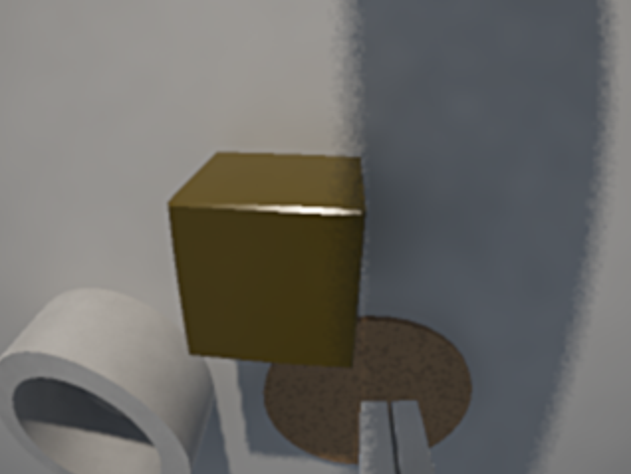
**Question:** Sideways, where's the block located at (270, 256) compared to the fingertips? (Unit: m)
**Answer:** 0.031 to the left

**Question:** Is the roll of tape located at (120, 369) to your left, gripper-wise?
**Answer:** Yes

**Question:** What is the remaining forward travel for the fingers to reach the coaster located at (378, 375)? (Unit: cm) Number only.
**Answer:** 7.3

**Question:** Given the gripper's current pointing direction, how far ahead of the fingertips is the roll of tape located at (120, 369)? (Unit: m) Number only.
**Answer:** 0.037

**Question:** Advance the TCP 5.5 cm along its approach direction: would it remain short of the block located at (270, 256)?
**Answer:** No

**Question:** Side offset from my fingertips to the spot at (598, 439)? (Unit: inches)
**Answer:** 5.8 to the right

